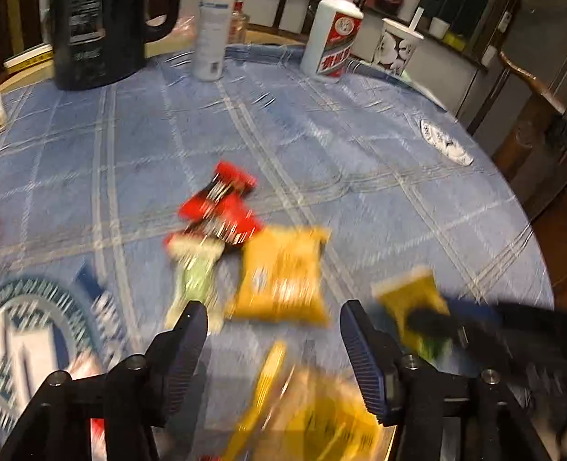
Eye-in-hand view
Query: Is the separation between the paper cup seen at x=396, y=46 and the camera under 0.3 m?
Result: nope
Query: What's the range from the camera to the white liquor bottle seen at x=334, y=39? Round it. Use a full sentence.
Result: The white liquor bottle seen at x=334, y=39 lies at roughly 38 cm from the camera.
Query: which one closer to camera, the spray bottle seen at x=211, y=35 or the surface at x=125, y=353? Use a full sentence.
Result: Weighing the spray bottle seen at x=211, y=35 against the surface at x=125, y=353 for camera distance, the nearer is the surface at x=125, y=353.
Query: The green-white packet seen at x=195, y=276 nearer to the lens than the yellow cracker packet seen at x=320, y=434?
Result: nope
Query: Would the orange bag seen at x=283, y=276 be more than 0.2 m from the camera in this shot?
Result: nope
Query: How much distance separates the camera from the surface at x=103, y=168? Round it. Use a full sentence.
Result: The z-distance from the camera to the surface at x=103, y=168 is 22 cm.
